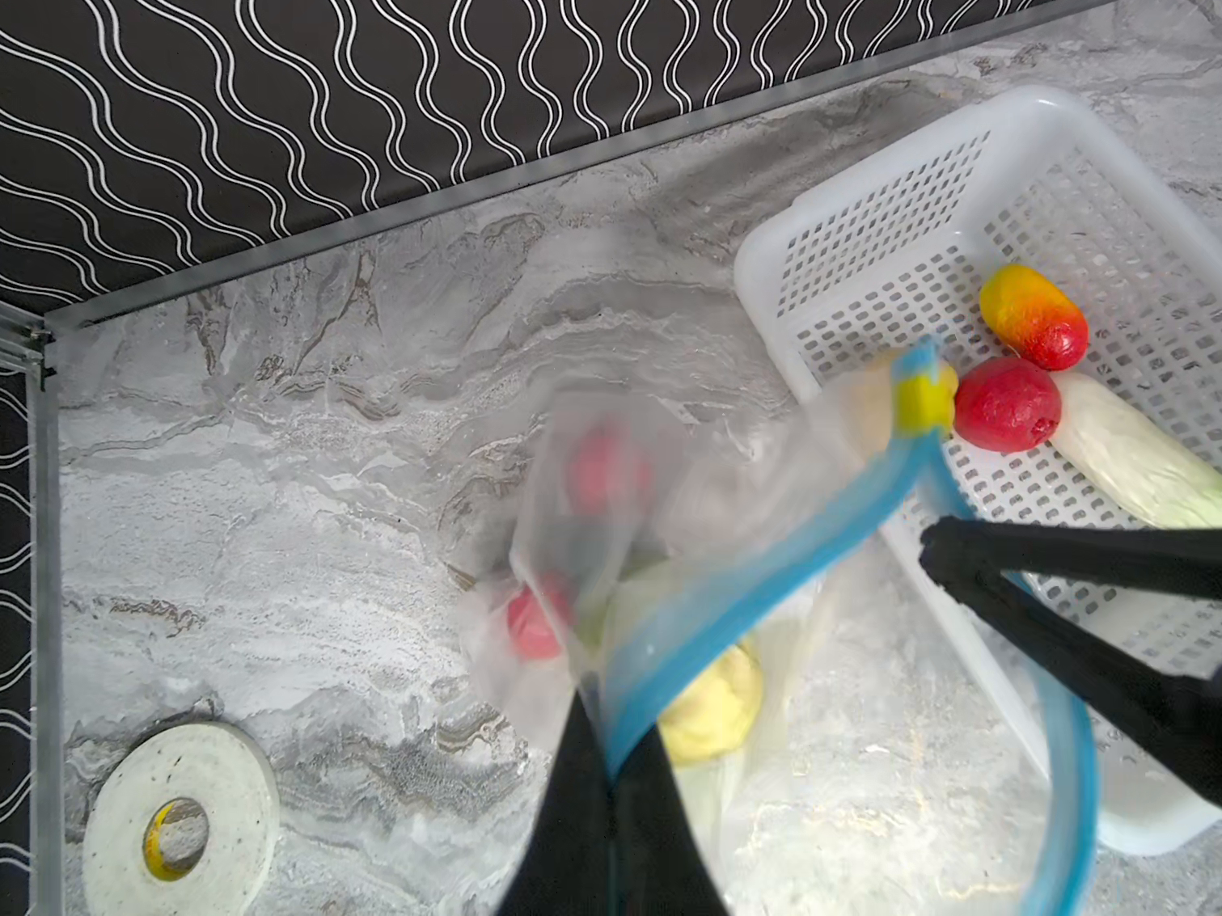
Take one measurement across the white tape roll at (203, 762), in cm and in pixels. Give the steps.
Actual size ~ 12.1 cm
Edge pixels: (89, 819), (278, 819)
Apparent size = 278 - 89 = 189 px
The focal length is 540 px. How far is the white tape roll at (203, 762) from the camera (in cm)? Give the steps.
Distance = focal length * actual size / apparent size = 540 * 12.1 / 189 = 34.6 cm
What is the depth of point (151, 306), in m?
0.456
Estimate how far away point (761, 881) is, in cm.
33.4
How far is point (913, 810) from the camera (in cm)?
34.2
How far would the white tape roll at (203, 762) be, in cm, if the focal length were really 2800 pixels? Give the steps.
Distance = focal length * actual size / apparent size = 2800 * 12.1 / 189 = 179.3 cm
